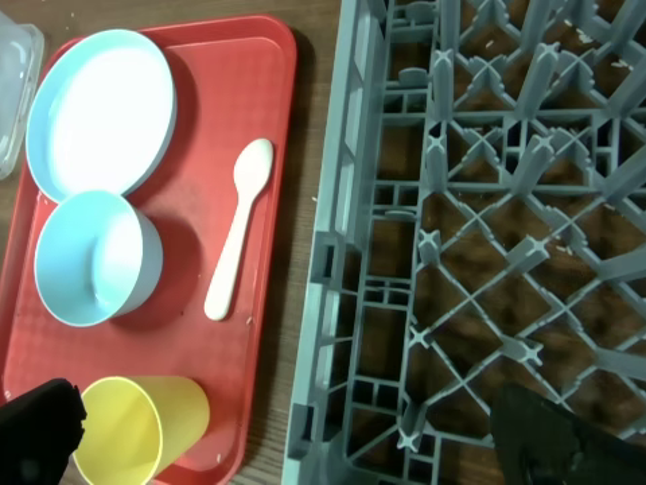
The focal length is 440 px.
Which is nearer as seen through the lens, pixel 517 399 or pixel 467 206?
pixel 517 399

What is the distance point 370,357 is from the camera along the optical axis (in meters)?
0.321

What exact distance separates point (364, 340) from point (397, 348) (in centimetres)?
2.4

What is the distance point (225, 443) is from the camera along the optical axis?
0.344 m

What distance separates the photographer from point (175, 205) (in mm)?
392

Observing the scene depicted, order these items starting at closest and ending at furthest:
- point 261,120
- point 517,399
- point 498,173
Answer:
point 517,399 → point 498,173 → point 261,120

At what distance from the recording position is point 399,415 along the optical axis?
296 mm

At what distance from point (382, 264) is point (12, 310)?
38.5 centimetres

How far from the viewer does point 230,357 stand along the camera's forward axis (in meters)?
0.353

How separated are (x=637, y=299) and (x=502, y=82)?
0.166 meters

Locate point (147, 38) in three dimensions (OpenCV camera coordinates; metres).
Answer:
(-0.169, -0.196, 0.403)

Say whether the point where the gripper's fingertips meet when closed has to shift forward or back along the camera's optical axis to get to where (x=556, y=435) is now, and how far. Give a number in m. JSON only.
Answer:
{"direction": "back", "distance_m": 0.017}

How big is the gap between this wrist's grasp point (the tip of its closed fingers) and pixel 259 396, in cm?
26.8

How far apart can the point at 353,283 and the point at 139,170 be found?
23.5 cm

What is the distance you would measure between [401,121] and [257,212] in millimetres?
135

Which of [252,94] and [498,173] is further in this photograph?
[252,94]

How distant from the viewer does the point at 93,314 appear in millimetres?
370

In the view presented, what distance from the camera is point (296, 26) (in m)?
0.389

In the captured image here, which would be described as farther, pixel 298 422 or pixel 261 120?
pixel 261 120

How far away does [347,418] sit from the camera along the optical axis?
0.308 m

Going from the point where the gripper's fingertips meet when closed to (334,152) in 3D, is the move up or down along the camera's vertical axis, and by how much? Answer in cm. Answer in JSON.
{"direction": "up", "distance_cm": 8.6}

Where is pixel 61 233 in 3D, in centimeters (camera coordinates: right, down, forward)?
(-23.9, -0.8, 37.8)

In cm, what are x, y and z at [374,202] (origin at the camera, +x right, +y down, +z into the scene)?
(3.8, -3.0, 33.2)

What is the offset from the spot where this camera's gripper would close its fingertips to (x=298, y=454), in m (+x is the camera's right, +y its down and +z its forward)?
(-0.005, 0.081, 0.142)

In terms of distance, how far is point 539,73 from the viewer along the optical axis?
0.254 meters

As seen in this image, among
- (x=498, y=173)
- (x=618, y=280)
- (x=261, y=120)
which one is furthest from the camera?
(x=261, y=120)

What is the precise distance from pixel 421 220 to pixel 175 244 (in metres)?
0.214
